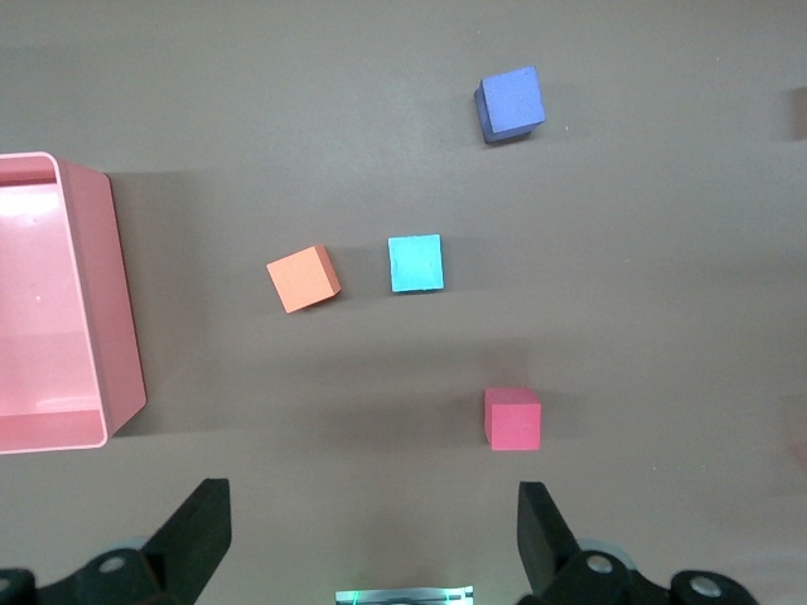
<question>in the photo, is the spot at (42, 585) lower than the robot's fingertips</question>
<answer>Yes.</answer>
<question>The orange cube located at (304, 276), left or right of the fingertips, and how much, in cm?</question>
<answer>Left: 11 cm.</answer>
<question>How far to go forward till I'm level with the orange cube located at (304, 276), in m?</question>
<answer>0.40 m.</answer>
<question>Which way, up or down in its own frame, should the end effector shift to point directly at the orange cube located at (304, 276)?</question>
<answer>Up.</answer>
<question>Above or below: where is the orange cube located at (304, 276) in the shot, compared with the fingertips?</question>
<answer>Above.</answer>
